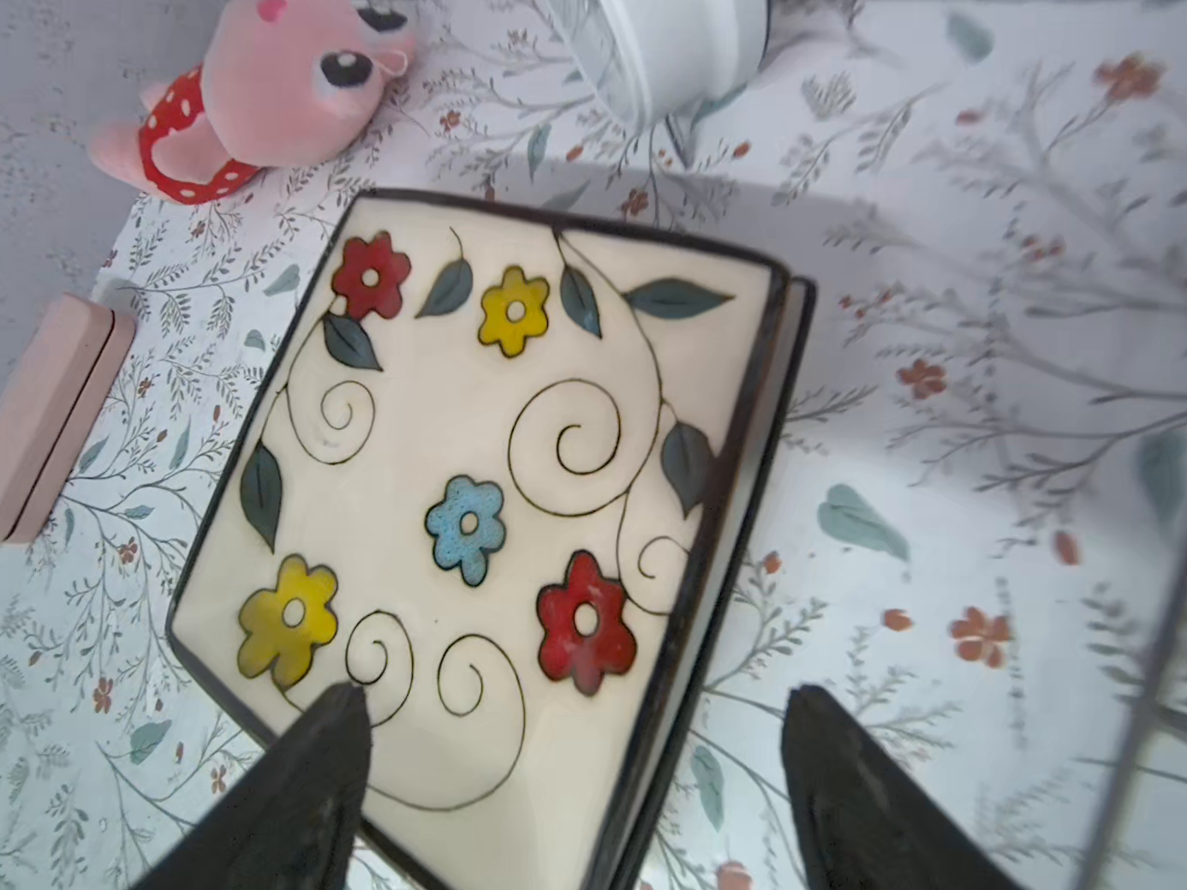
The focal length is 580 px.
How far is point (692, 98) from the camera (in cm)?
23.6
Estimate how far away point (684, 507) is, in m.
0.178
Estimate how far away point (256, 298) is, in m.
0.377
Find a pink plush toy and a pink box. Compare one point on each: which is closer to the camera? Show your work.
Pink plush toy: at (306, 56), depth ≈ 31.3 cm
Pink box: at (49, 406), depth ≈ 38.9 cm
Compare the depths: 31.3 < 38.9
Answer: pink plush toy
